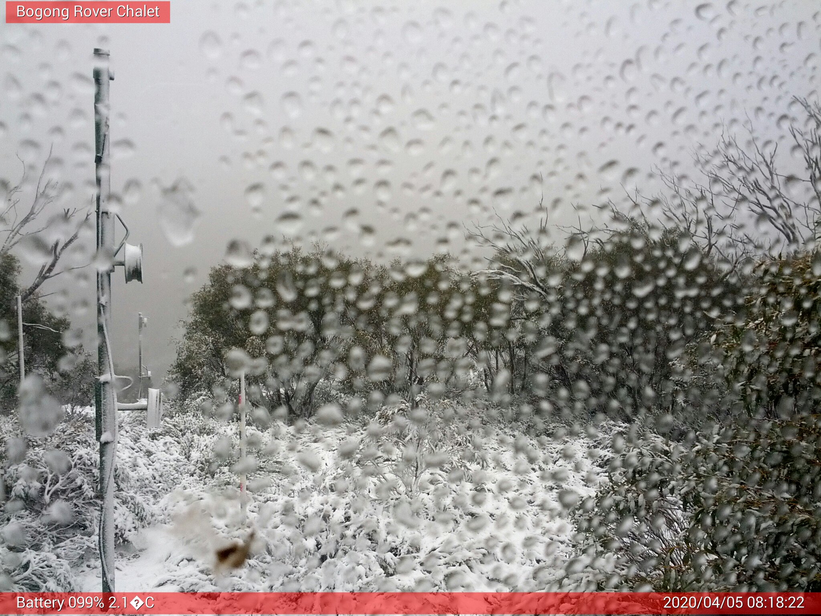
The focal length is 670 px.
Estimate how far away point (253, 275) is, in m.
6.488
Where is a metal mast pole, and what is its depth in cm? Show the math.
Location: (102, 319)
Opposite edges: (98, 48), (106, 590)
Apparent span = √((106 − 98)² + (590 − 48)²) = 542 px
Real span ≈ 397.6 cm
Distance from the camera = focal length × real span / apparent span = 670 × 397.6 / 542 = 491.5 cm
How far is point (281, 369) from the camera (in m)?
7.172
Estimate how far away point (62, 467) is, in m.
5.511
